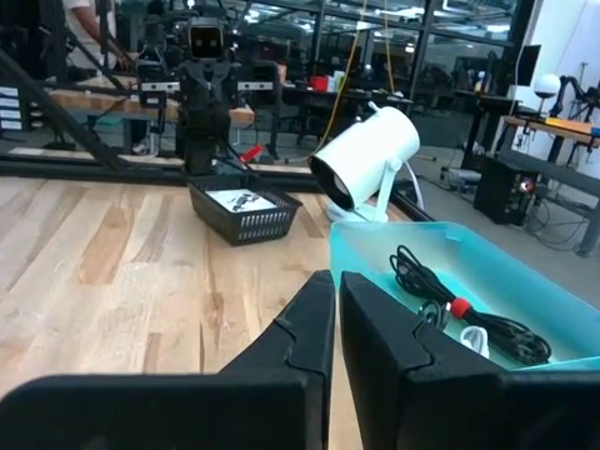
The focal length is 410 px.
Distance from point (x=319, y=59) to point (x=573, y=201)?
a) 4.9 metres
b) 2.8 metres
b) 2.8 metres

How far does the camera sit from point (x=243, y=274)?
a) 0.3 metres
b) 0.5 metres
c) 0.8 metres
b) 0.5 metres

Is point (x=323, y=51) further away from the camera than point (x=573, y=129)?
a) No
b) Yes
b) Yes

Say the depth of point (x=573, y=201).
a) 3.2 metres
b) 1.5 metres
a) 3.2 metres

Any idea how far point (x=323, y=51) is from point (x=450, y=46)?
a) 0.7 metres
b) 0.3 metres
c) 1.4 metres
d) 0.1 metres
c) 1.4 metres

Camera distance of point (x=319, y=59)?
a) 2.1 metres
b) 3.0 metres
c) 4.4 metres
c) 4.4 metres

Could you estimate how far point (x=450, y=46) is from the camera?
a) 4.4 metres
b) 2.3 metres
a) 4.4 metres

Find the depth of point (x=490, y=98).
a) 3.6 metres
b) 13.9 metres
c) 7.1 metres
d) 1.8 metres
a) 3.6 metres

